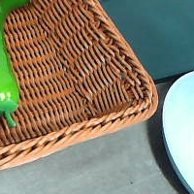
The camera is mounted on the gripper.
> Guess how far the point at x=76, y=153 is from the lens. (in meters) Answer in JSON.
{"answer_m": 0.393}
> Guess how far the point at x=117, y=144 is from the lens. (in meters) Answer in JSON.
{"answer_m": 0.418}
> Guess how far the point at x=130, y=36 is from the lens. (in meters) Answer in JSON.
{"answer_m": 0.516}
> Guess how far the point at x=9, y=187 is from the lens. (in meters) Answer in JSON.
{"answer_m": 0.349}
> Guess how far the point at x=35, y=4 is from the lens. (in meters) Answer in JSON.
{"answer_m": 0.461}
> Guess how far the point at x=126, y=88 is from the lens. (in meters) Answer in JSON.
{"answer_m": 0.400}
